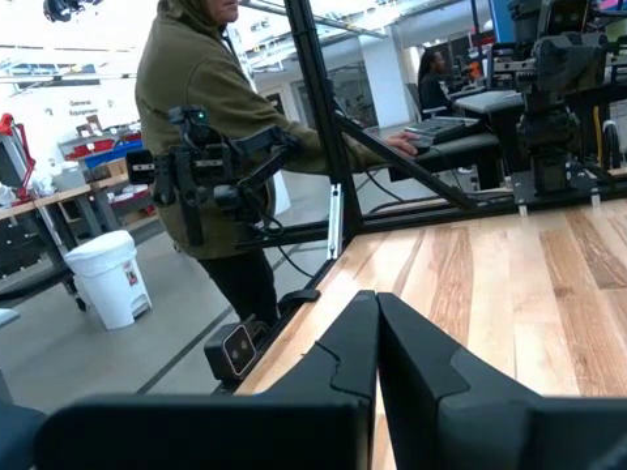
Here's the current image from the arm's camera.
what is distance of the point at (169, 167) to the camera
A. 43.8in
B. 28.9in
B

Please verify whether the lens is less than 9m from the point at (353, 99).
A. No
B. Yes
B

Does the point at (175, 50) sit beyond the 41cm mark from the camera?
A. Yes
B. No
A

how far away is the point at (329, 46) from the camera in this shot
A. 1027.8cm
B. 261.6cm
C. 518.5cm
C

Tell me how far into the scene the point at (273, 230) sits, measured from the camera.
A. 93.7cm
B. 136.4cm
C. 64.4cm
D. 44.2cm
A

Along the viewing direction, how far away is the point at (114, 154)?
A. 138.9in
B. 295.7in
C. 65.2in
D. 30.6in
A

